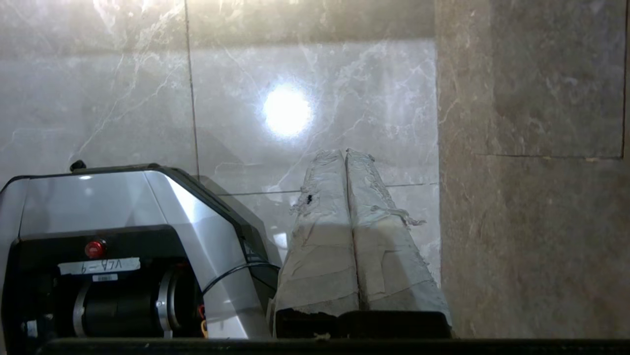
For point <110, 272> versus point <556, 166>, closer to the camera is point <556, 166>.
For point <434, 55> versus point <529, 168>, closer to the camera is point <529, 168>.
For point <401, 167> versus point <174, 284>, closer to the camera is point <174, 284>.
